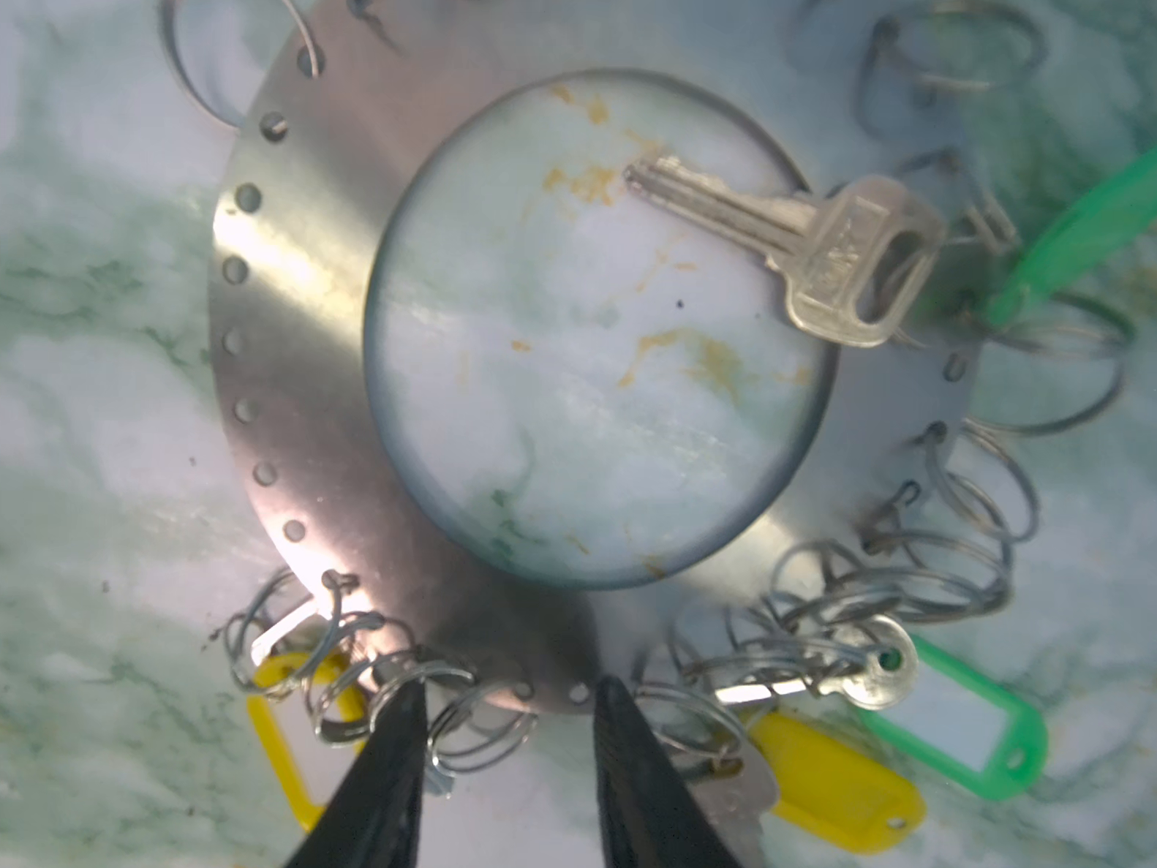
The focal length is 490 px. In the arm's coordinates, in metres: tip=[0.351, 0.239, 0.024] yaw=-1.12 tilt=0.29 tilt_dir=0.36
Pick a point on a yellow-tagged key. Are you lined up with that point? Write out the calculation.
Yellow-tagged key: at (846, 798)
Spot straight below the gripper: (501, 669)
Offset right in the image: about 0.077 m
Offset up in the image: about -0.032 m
Image right, in the arm's axes = (cos(yaw), sin(yaw)) = (cos(-1.12), sin(-1.12)) = (0.436, -0.900)
Image up, in the arm's axes = (-sin(yaw), cos(yaw)) = (0.900, 0.436)
Move = offset right * image right + offset up * image up = 0.077 * (0.436, -0.900) + (-0.032) * (0.900, 0.436) = (0.005, -0.083) m
New position = tip + move = (0.351, 0.239) + (0.005, -0.083) = (0.356, 0.156) m
Distance to move = sqrt(0.005^2 + (-0.083)^2) = 0.083 m
Lined up (within 0.02 m)? 0.083 >= 0.02, so no
